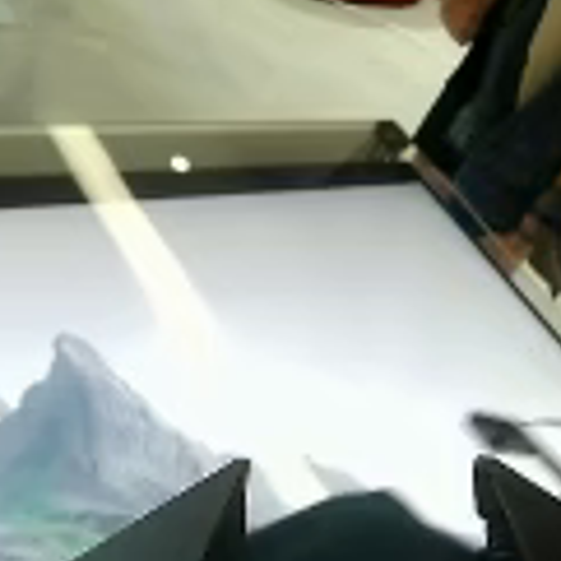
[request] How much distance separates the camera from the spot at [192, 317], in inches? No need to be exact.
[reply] ~40 in.
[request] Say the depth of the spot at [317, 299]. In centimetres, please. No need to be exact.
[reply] ~110 cm.
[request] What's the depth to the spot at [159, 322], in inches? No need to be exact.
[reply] ~39 in.
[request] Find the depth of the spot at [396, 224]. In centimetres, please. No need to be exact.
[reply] ~125 cm.
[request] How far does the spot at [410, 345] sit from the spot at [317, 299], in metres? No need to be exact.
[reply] ~0.10 m.
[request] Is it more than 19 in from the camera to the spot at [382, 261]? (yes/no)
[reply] Yes.
